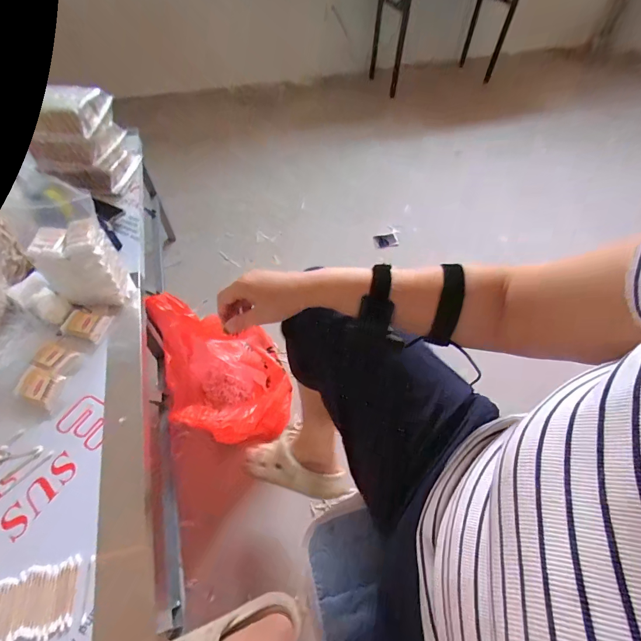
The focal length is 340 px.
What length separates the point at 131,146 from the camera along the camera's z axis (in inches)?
46.32

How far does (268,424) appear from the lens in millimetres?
1009

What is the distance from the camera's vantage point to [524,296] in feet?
1.022

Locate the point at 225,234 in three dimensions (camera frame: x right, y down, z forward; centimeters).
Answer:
(-42.4, -38.5, 151.6)

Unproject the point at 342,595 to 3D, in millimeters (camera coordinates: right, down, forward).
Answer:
(29, 359, 443)

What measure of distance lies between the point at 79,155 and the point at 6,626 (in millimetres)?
951

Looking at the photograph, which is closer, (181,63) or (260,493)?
(260,493)

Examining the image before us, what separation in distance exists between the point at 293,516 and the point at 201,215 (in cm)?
136.9

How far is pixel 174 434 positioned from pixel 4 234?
2.082 ft

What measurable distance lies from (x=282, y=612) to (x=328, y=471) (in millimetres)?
251

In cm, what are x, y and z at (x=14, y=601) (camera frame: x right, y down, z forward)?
(-38.9, 35.7, 43.1)

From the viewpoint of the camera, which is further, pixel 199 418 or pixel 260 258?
pixel 260 258

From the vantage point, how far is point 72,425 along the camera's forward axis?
1.861 ft

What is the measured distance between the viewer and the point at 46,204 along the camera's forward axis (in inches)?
29.29

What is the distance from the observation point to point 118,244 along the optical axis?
838 millimetres

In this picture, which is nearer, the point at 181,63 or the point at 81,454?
the point at 81,454

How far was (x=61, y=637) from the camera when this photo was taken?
0.416m

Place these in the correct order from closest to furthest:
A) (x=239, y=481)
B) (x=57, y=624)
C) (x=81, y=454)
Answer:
(x=57, y=624) → (x=81, y=454) → (x=239, y=481)

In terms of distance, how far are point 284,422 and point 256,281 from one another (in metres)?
0.697

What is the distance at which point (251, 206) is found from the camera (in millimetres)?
1665

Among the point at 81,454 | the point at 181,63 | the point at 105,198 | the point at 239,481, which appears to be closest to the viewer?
the point at 81,454

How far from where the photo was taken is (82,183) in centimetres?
92.3

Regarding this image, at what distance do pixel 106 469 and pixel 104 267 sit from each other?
46.6 cm
